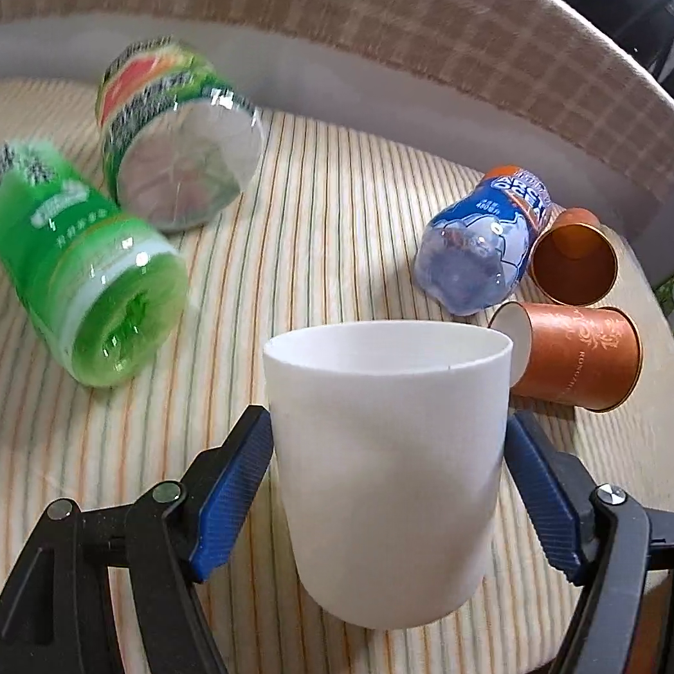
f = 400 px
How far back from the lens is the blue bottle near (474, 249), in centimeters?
About 21 cm
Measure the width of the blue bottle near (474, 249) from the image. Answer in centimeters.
About 6 cm
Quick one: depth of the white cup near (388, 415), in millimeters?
About 81 mm
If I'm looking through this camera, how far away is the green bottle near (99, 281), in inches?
About 4 in
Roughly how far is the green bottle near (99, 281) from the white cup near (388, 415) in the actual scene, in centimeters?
About 10 cm
